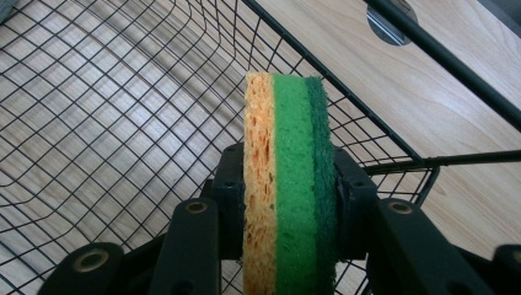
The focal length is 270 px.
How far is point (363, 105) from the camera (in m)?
0.114
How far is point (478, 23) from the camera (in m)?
0.245
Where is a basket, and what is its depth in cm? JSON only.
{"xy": [123, 70], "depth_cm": 17.0}
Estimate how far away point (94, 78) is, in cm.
16.5
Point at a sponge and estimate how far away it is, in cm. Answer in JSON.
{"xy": [290, 213], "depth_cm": 7.3}
